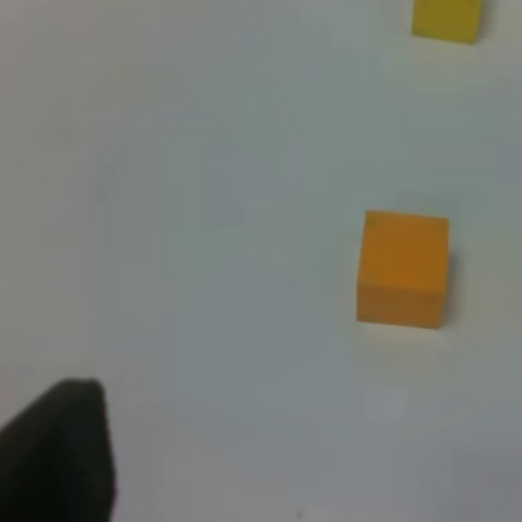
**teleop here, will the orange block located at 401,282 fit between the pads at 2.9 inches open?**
Yep

